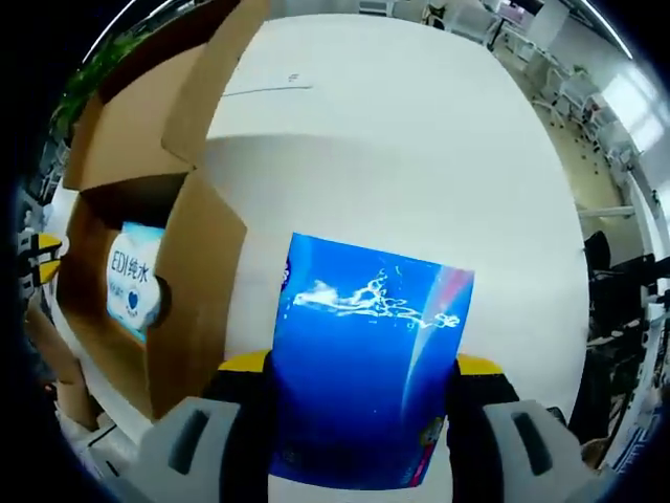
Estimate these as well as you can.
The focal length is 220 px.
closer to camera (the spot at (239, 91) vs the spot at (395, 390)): The spot at (395, 390)
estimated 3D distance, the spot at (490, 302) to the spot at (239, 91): 435 mm
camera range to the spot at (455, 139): 222 mm
